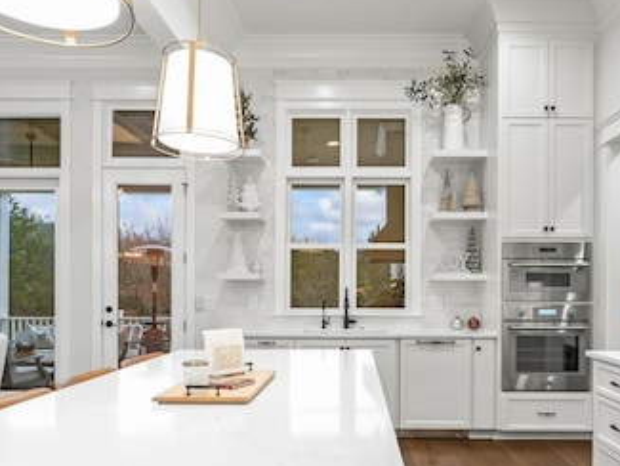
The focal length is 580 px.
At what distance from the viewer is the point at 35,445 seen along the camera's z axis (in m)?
1.32

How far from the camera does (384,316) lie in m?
5.08

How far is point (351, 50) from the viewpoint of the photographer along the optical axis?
5260 millimetres

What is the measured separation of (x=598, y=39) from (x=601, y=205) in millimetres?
1286

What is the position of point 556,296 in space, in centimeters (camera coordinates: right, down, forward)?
(194, 51, 442)

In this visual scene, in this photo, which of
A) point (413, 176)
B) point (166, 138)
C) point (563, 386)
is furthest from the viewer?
point (413, 176)

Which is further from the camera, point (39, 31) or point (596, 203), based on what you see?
point (39, 31)

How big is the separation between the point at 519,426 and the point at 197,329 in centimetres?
285

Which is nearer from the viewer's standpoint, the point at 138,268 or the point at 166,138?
the point at 166,138

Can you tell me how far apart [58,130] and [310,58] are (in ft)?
7.59

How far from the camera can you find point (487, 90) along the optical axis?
16.2 ft

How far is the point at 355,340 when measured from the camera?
4644mm

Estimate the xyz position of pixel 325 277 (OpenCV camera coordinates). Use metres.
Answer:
(0.15, 0.41, 5.21)

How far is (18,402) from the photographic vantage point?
1.96 meters

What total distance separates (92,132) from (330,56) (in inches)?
86.1

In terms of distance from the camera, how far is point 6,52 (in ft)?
18.0

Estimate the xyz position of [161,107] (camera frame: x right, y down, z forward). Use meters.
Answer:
(-0.56, -0.47, 2.38)

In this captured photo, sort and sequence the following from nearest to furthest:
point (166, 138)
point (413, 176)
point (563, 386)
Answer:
point (166, 138) < point (563, 386) < point (413, 176)

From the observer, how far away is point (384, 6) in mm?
4721

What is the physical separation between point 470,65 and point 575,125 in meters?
1.04

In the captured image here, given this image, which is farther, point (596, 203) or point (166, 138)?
point (596, 203)

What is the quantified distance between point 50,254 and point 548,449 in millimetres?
4480

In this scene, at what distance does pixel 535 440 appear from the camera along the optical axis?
4350 mm
